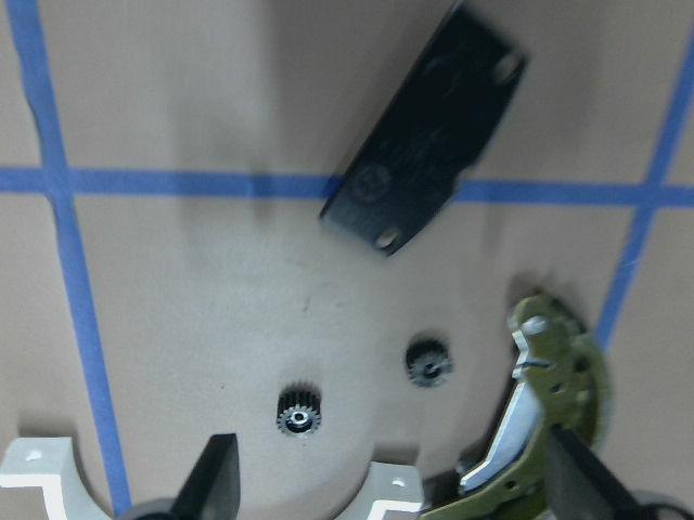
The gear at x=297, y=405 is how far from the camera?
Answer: About 24.0 centimetres.
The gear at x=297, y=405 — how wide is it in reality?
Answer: Roughly 2.0 centimetres.
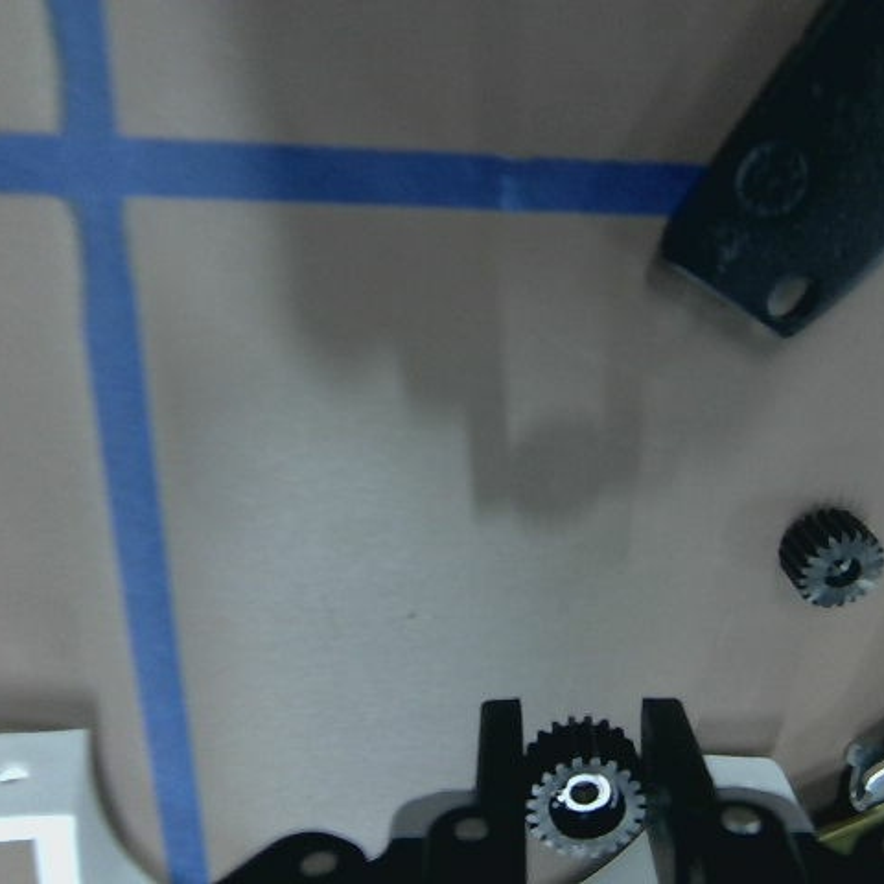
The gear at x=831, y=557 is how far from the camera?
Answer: About 19.6 centimetres.
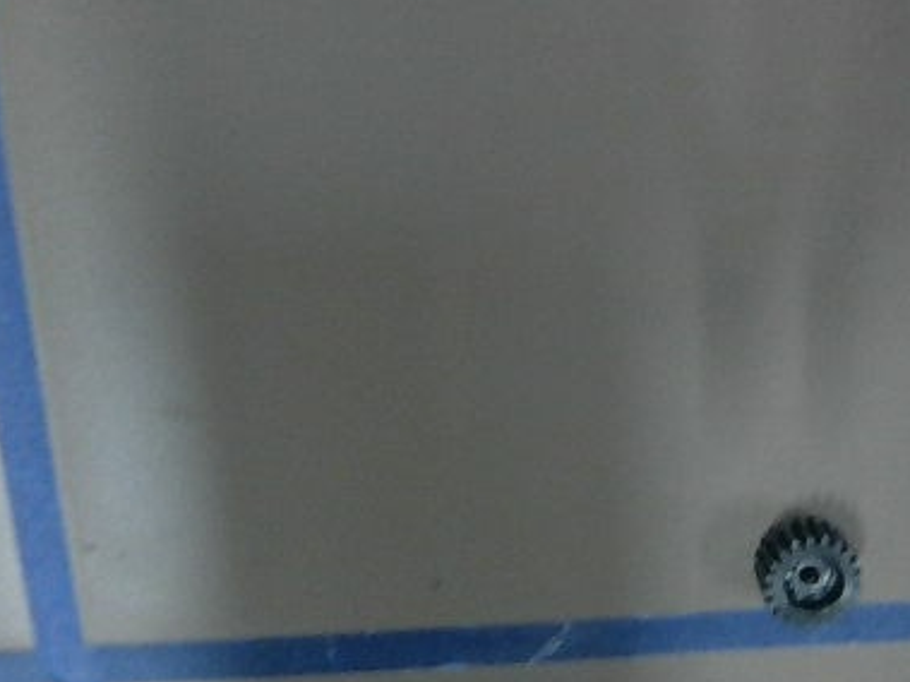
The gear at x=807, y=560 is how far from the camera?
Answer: About 23.8 centimetres.
